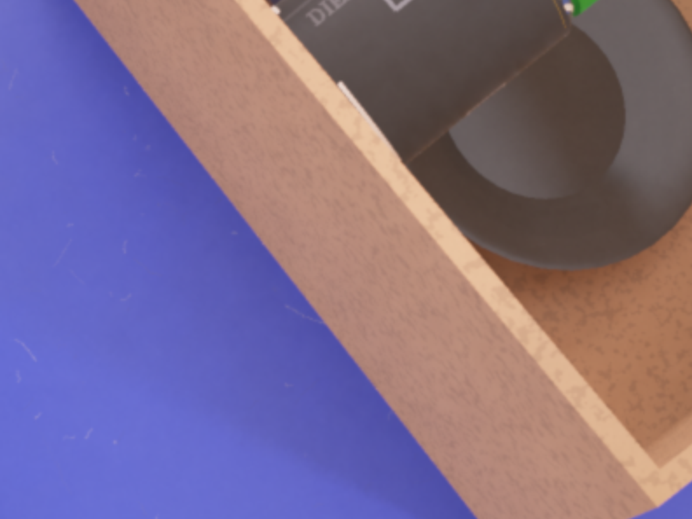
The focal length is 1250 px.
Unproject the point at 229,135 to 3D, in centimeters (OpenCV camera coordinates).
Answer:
(-4.3, -4.6, 46.3)

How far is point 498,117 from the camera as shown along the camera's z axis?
21.34 inches

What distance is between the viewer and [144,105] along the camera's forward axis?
56.7 centimetres

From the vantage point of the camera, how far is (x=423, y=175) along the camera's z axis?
0.511 m

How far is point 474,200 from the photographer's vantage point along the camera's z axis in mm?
522

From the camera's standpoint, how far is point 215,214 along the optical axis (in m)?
0.552

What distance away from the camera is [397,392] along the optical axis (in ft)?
1.622

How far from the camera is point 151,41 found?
48.0 centimetres

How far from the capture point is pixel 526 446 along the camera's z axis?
1.219ft

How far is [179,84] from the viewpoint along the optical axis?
1.597 ft
